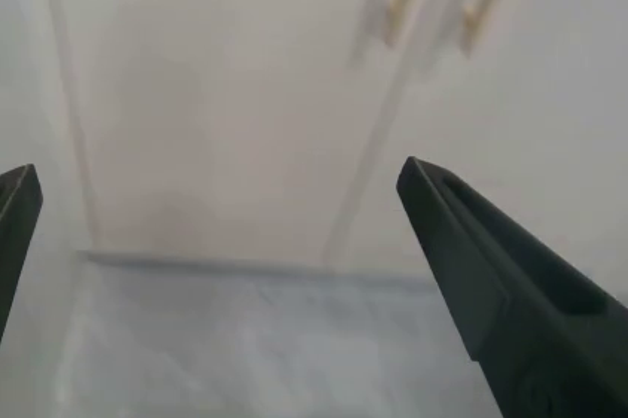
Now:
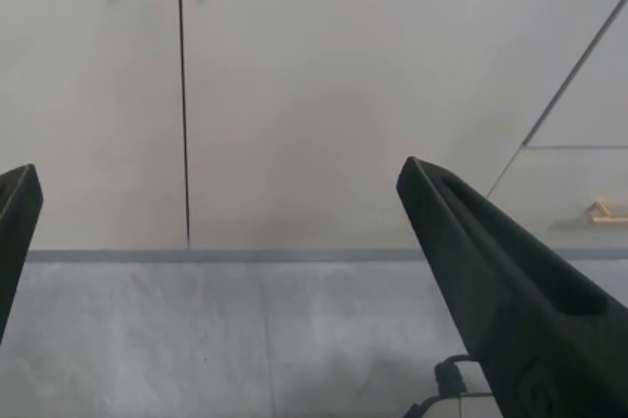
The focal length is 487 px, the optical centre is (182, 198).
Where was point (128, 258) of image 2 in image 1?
[251, 276]
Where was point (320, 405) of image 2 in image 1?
[424, 415]
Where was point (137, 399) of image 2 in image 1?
[270, 398]
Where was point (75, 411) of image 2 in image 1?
[219, 404]
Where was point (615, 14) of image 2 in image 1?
out of view
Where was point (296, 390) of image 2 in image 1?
[403, 401]
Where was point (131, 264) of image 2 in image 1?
[253, 282]
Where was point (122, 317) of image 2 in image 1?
[250, 327]
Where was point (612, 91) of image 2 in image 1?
out of view
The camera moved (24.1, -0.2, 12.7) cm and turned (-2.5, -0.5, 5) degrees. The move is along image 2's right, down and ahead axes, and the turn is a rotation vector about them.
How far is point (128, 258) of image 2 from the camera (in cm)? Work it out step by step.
In image 1: (251, 276)
Lens distortion: small
With the camera's turn undone = (251, 276) rotated by (2.5, 0.5, -5) degrees = (261, 248)
Shift in x = 261 − 128 = 133 px
Pixels from centre = 261 − 182 = 79 px
Depth = (focal length × move right − pixels from centre × move ahead) ÷ shift = (487 × 24.1 − 79 × 12.7) ÷ 133 = (11736.7 − 1003.3) ÷ 133 = 10733.4 ÷ 133 = 80.7 cm
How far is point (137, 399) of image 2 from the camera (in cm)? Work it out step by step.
In image 1: (270, 398)
Lens distortion: small
With the camera's turn undone = (270, 398) rotated by (2.5, 0.5, -5) degrees = (289, 366)
Shift in x = 289 − 137 = 152 px
Pixels from centre = 289 − 182 = 107 px
Depth = (focal length × move right − pixels from centre × move ahead) ÷ shift = (487 × 24.1 − 107 × 12.7) ÷ 152 = (11736.7 − 1358.9) ÷ 152 = 10377.8 ÷ 152 = 68.3 cm
